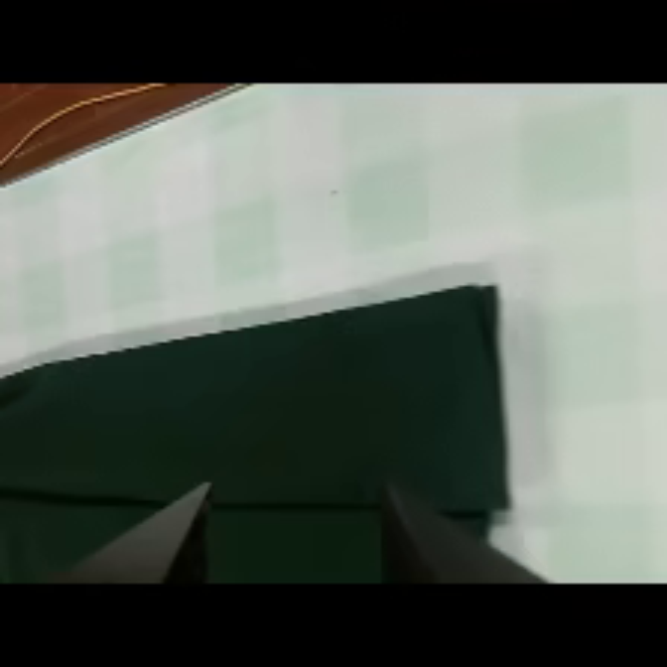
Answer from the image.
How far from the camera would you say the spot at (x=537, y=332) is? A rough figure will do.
It's roughly 0.28m from the lens.

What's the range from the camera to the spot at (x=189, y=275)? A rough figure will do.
Looks like 0.38m.

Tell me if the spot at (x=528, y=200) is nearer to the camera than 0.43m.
Yes.

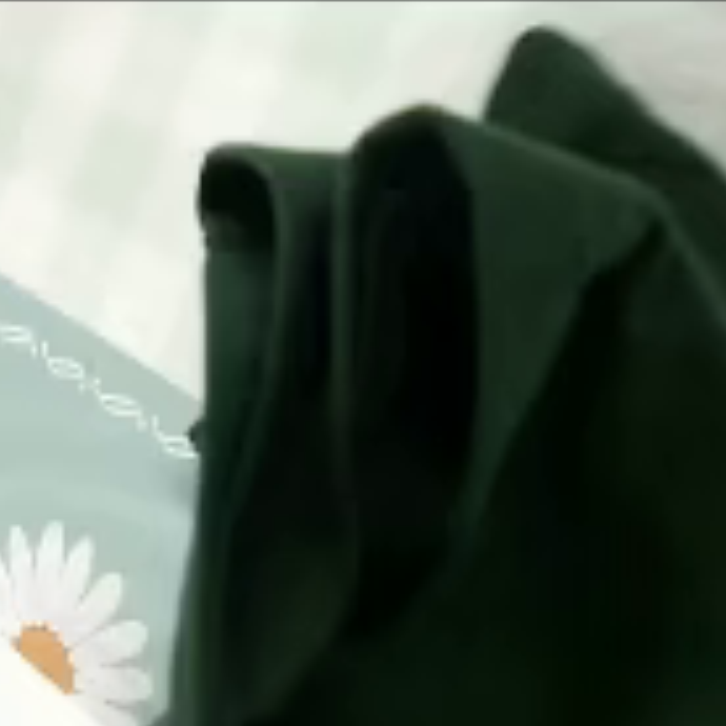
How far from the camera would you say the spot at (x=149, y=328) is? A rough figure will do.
It's roughly 0.46m from the lens.

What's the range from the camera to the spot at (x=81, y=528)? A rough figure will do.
Looks like 0.47m.

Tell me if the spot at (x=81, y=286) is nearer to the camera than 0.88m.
Yes.

